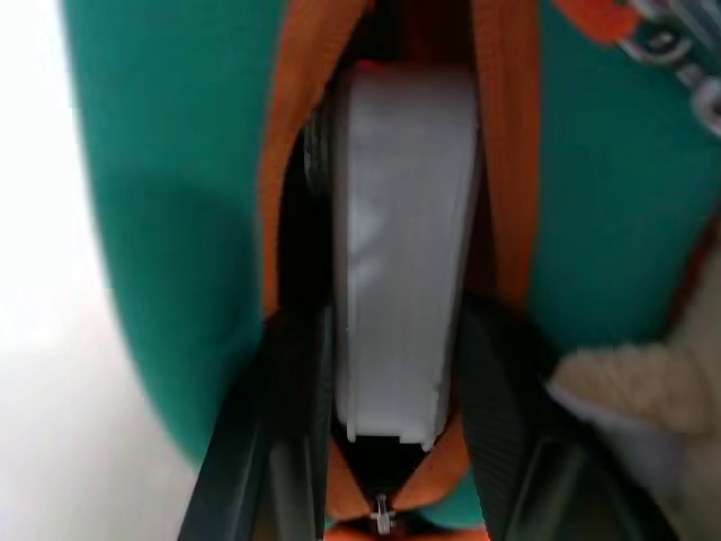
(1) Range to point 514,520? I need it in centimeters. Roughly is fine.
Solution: Approximately 7 centimeters.
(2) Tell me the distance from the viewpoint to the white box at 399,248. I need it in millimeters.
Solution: The depth is 77 millimeters.
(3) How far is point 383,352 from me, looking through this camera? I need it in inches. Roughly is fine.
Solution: Around 4 inches.
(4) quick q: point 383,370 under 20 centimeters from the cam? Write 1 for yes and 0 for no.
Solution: 1
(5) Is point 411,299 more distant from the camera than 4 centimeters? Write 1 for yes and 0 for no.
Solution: 1
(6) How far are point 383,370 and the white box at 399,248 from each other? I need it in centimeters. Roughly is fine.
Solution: ~3 centimeters
